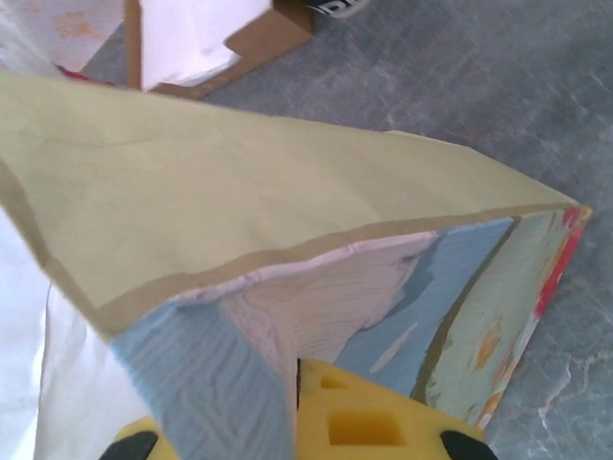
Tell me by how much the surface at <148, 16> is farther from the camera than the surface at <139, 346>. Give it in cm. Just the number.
43.1
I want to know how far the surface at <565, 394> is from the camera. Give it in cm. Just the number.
26.5
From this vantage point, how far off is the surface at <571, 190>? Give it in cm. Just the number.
26.7
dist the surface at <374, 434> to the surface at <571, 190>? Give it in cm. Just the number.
25.1
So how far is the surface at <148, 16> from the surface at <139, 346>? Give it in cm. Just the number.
52.2
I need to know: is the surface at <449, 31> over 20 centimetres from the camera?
Yes
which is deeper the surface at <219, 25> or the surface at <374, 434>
surface at <219, 25>
